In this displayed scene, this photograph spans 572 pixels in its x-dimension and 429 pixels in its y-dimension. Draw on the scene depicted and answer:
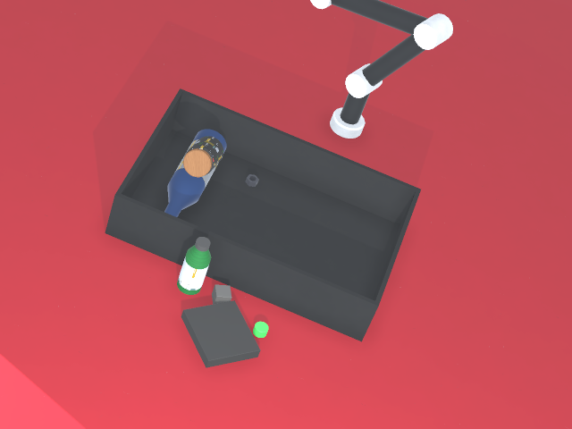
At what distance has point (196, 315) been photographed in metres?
3.020

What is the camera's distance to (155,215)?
3.066 meters

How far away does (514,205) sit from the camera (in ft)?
11.703

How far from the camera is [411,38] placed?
3321 mm

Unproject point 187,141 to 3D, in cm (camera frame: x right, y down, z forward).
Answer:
(-23.1, -17.0, 341.1)

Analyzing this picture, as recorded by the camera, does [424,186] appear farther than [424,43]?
Yes

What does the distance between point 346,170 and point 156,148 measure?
1.431ft

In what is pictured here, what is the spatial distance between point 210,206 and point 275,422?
59.0cm

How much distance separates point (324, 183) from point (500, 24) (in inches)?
38.58

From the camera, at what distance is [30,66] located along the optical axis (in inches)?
135.92

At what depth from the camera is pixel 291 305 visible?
10.222ft

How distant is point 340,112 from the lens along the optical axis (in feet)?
11.751

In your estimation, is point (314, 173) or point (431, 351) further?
point (314, 173)

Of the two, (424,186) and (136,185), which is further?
(424,186)

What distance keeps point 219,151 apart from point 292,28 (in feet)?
2.382

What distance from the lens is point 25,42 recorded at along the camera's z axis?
3.507 meters

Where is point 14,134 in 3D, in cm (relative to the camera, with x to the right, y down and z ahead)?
(-61.0, -18.0, 328.1)
